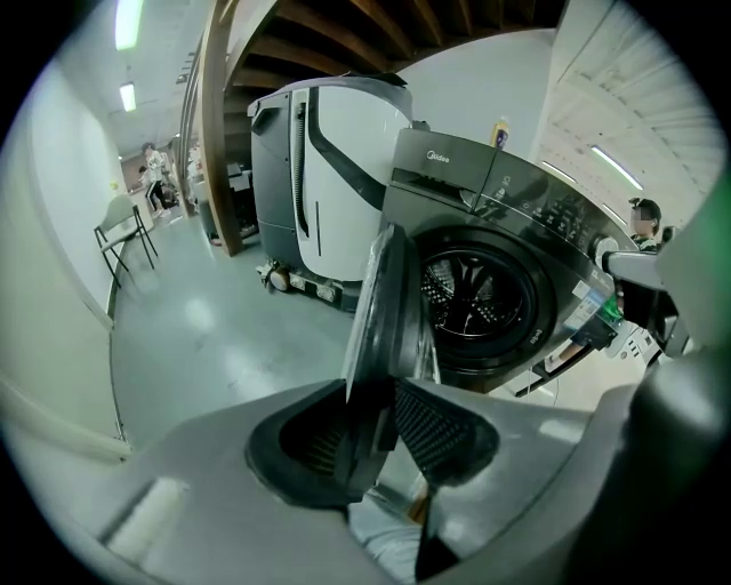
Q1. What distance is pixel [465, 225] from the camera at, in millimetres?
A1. About 312 mm

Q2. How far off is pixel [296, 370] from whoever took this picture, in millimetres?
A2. About 713 mm

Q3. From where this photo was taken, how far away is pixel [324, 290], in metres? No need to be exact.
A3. About 0.93 m

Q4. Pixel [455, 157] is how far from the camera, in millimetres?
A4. About 255 mm

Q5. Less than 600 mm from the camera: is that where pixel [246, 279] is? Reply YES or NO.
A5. NO

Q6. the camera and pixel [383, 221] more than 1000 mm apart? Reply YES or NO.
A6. NO

